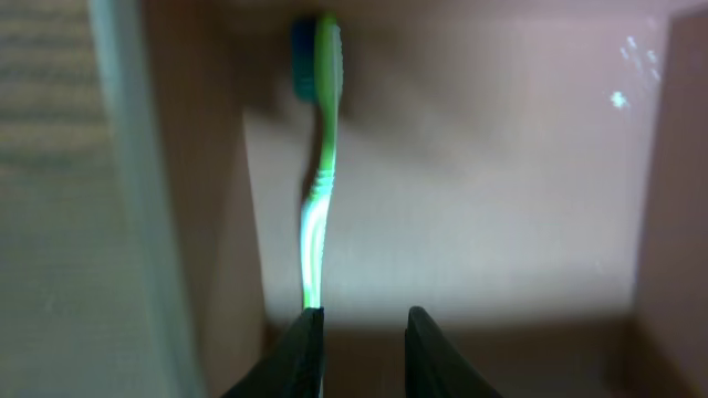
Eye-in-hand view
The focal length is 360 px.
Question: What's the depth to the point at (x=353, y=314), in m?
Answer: 0.173 m from the camera.

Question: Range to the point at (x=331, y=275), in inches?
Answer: Somewhere near 6.6 in.

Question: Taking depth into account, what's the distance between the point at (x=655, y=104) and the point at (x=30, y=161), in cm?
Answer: They're about 27.2 cm apart.

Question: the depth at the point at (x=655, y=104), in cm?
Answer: Estimated at 16.2 cm.

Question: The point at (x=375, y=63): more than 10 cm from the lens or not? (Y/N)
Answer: Y

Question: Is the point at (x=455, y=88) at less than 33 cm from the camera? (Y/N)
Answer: Y

